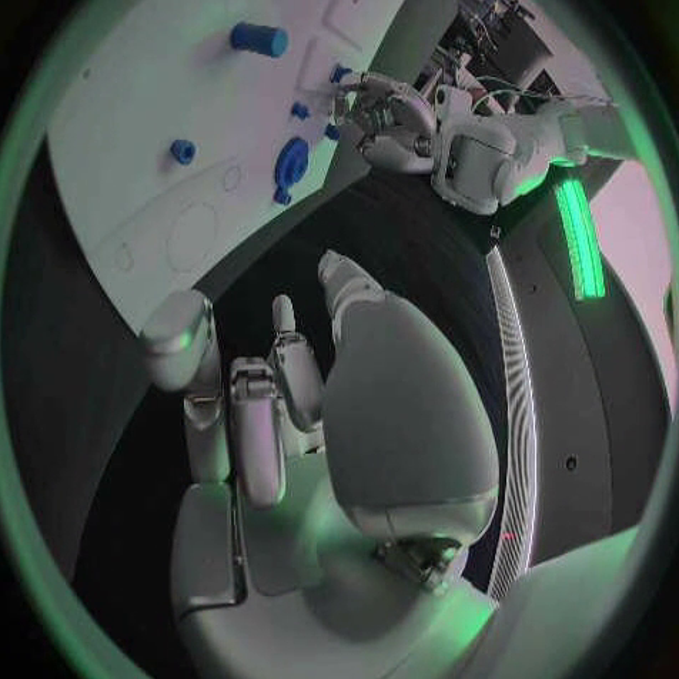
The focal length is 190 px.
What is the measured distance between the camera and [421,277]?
1.15 metres

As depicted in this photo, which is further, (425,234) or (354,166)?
(425,234)

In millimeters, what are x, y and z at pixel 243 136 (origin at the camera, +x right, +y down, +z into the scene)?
(-87, -149, 124)

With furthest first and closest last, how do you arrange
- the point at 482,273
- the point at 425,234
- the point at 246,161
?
the point at 482,273, the point at 425,234, the point at 246,161

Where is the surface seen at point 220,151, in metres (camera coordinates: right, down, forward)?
(-0.100, -0.128, 0.114)

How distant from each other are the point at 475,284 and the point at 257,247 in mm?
2061

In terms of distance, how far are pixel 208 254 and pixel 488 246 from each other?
3.34m

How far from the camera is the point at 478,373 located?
42.34 inches

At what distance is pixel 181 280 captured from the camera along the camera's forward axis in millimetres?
161

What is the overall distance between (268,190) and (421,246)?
1.40m

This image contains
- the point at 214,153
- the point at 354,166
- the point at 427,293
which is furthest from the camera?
the point at 427,293

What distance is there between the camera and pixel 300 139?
0.629 feet

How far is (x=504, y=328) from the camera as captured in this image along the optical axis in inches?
60.40

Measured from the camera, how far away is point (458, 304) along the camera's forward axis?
127.2 centimetres

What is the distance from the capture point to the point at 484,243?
89.02 inches

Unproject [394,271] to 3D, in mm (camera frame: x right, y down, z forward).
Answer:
(311, -307, 1037)

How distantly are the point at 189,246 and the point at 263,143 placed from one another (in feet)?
0.38

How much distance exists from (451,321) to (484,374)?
398 mm

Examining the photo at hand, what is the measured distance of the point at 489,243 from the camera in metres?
2.23

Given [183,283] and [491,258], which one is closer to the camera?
[183,283]

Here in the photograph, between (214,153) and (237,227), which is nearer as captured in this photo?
(214,153)

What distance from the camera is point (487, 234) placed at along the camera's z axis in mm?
2203

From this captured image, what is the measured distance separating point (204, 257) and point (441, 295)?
1.33 meters
